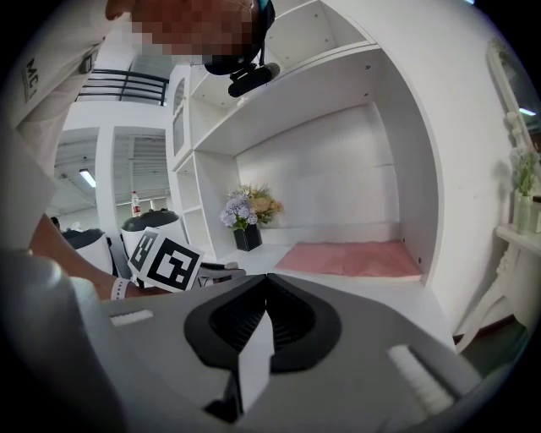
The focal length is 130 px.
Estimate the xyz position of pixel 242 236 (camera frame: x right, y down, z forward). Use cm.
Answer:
(-12.4, 10.3, 56.8)

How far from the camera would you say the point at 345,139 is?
0.37 meters

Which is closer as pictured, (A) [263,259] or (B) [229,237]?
(A) [263,259]

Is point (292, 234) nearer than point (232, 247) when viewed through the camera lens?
Yes

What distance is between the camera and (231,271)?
21.9cm

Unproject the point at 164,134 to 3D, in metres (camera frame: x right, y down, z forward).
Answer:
(-1.591, -1.210, 1.418)

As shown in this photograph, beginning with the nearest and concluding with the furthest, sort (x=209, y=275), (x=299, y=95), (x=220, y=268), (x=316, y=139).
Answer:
(x=209, y=275) → (x=220, y=268) → (x=299, y=95) → (x=316, y=139)

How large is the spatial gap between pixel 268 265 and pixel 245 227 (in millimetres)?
175

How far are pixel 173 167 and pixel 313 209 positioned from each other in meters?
0.75

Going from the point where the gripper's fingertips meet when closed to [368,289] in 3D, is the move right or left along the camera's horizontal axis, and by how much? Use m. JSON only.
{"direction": "right", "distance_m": 0.212}

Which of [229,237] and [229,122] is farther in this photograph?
[229,237]

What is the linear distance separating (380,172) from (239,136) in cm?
53.1

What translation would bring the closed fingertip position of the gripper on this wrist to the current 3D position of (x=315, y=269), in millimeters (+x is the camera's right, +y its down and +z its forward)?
(131, 95, 208)

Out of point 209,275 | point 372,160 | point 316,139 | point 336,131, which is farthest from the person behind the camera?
point 316,139

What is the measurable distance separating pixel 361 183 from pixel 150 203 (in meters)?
6.95

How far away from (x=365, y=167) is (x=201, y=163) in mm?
637

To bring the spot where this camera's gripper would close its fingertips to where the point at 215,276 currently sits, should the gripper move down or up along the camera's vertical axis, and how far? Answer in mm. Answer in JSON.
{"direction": "down", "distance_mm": 46}

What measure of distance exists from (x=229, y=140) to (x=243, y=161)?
167mm

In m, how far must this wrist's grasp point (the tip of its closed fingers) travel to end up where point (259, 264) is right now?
0.36

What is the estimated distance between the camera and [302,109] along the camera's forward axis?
1.113ft

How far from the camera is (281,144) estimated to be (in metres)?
0.51

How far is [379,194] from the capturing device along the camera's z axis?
346 mm

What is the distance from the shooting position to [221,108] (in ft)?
1.89

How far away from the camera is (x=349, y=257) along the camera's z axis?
320 millimetres

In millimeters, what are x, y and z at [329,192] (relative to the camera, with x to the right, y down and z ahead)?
(220, -79, 442)

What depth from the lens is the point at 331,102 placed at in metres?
0.30

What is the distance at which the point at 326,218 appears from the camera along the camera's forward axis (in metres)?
0.46
